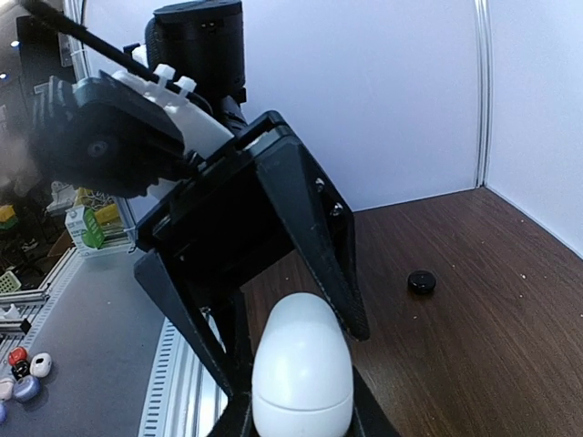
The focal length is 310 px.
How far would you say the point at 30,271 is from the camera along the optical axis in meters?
2.096

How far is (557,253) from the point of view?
0.482 metres

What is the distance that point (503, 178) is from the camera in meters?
0.727

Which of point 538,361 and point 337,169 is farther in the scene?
point 337,169

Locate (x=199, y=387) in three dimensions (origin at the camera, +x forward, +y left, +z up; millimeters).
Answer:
(380, 138, -244)

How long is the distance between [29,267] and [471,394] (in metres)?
3.357

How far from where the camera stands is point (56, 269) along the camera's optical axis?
706 millimetres

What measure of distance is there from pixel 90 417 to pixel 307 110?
742 mm

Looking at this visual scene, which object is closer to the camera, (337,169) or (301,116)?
(301,116)

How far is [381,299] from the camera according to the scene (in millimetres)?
488

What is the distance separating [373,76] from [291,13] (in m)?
0.244

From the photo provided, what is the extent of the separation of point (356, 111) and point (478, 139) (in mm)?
401

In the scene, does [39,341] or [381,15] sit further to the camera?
[381,15]

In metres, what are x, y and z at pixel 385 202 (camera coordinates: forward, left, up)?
(0.833, -0.249, 0.039)

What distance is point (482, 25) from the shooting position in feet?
2.020

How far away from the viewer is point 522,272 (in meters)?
0.464

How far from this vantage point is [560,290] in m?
0.398

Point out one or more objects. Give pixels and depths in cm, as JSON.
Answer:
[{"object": "case", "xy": [302, 373], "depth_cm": 6.0}]
